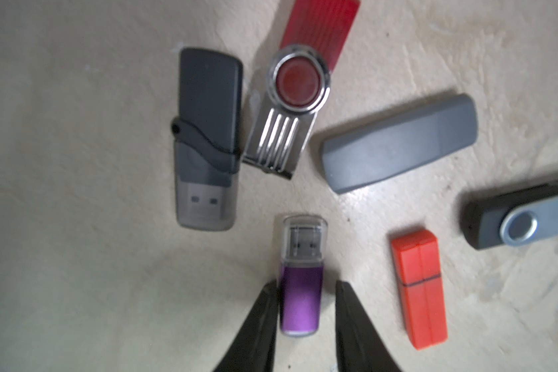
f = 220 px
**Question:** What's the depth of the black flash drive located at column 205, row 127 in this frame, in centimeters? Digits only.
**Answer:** 6.8

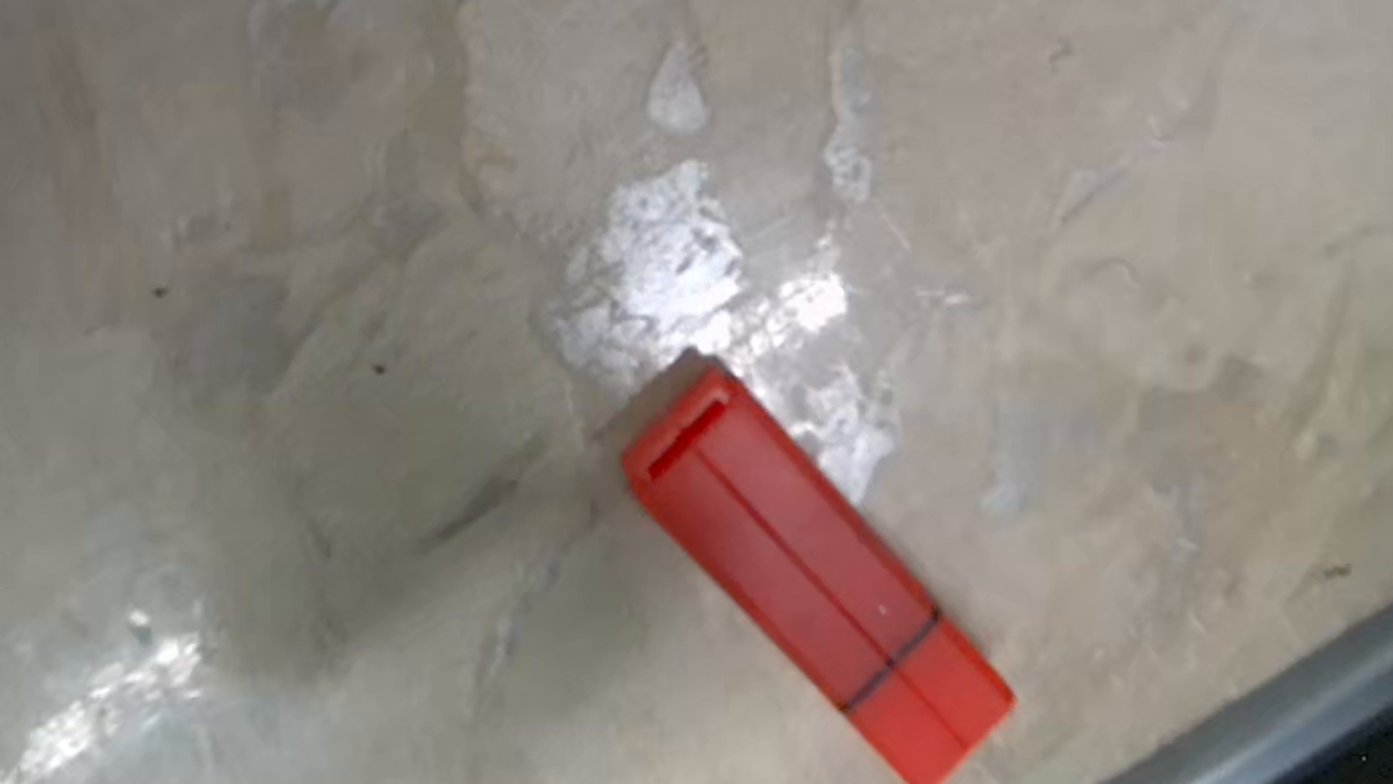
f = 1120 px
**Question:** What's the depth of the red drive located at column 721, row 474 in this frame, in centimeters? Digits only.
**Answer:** 12.6

